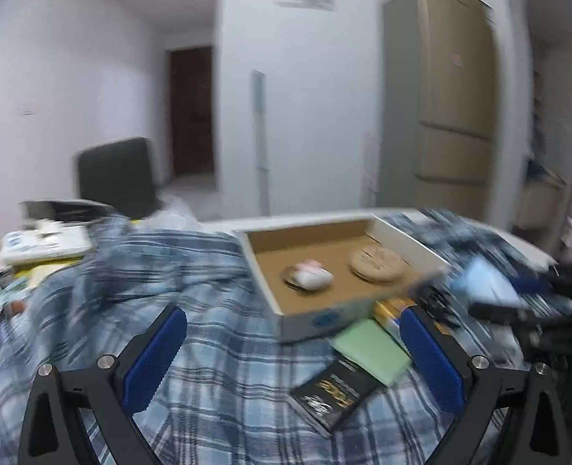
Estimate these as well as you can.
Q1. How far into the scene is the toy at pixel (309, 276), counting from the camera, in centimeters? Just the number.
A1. 30.1

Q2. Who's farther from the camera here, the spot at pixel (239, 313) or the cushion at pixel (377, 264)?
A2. cushion at pixel (377, 264)

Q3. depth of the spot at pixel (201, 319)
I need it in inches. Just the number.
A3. 10.2

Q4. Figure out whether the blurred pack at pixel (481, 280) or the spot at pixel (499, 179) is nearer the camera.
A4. blurred pack at pixel (481, 280)

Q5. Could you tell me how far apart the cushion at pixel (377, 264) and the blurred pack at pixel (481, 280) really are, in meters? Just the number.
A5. 0.186

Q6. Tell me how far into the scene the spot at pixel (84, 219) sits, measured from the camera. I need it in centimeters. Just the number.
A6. 39.6

